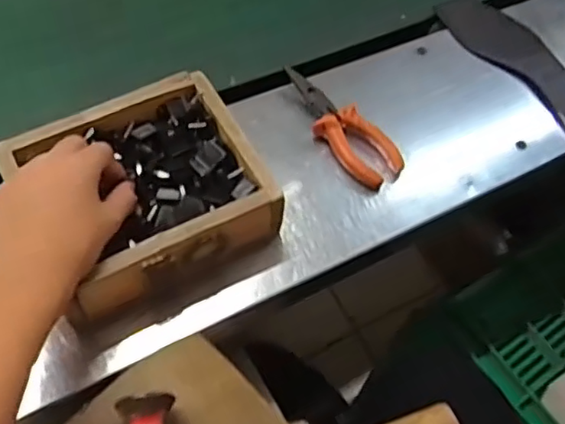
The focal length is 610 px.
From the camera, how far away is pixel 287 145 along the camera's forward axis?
0.583m

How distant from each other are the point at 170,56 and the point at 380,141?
309 mm

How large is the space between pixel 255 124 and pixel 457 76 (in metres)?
0.218

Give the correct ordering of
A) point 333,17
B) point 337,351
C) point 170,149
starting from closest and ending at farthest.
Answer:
point 170,149, point 333,17, point 337,351

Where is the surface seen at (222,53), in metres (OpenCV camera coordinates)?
(-0.073, -0.194, 0.738)

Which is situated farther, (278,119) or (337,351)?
(337,351)

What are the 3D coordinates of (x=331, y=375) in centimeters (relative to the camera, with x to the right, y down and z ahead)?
(10.9, 36.1, 138.3)

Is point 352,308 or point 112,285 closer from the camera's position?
point 112,285

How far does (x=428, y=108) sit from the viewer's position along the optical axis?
637 millimetres

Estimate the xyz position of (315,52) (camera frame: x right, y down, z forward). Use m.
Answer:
(0.042, -0.206, 0.773)

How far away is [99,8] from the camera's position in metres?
0.727

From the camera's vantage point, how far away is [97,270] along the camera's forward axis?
16.93 inches

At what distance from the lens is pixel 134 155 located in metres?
0.509

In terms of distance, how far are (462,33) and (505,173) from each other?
216mm

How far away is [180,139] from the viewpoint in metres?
0.518

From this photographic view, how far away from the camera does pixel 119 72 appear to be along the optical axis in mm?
726

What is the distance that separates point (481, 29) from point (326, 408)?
0.838 meters

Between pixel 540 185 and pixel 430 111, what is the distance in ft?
1.417

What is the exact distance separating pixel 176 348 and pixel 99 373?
0.164 m

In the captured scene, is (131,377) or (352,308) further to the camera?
(352,308)

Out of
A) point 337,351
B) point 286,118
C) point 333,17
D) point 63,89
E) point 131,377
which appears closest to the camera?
point 131,377

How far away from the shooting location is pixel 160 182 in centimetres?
50.5

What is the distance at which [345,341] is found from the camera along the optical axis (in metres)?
1.375
